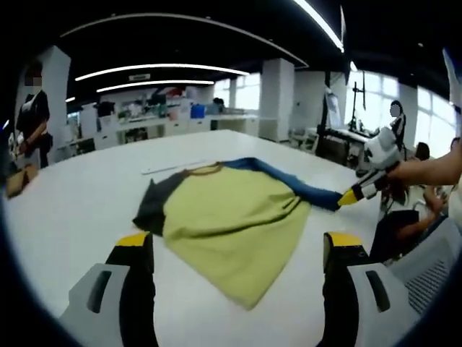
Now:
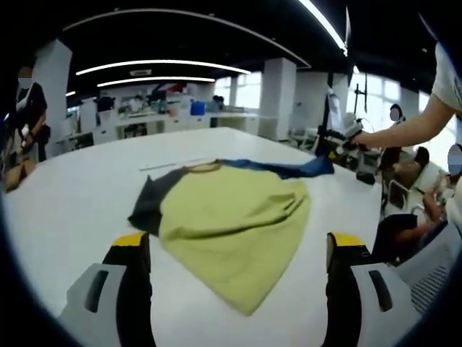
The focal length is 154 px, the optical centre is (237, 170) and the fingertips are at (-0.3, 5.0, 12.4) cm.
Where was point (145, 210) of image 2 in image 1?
[149, 211]
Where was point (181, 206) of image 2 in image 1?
[184, 207]
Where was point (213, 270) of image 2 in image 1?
[215, 268]
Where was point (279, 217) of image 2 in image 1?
[278, 215]
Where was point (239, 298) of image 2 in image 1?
[241, 294]
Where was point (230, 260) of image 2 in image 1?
[232, 258]
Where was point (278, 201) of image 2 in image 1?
[277, 200]
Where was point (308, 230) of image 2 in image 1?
[307, 227]
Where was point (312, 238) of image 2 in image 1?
[311, 235]
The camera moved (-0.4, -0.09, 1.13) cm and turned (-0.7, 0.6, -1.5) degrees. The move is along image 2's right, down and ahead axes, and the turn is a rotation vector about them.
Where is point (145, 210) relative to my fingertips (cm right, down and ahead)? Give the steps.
Match in image 1: (149, 211)
Lens distortion: too large to triangulate
Estimated depth ≈ 25.1 cm
Right of the camera ≈ -17.8 cm
Down from the camera ≈ 7.6 cm
Offset = (right, down, depth) − fingertips = (-17.8, 7.6, 25.1) − (-0.3, 5.0, 12.4) = (-17.5, 2.6, 12.7) cm
Between the fingers? no
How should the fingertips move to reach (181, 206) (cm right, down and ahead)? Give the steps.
Match in image 1: (184, 207)
Lens distortion: small
Without the rotation = (184, 207) rotated by (0.7, -0.6, 1.5) degrees = (181, 204)
Shift in y = 204 − 206 = -2 px, too small to triangulate
Estimated depth ≈ 29.4 cm
Right of the camera ≈ -11.5 cm
Down from the camera ≈ 7.3 cm
Offset = (right, down, depth) − fingertips = (-11.5, 7.3, 29.4) − (-0.3, 5.0, 12.4) = (-11.2, 2.3, 17.0) cm
Between the fingers? no
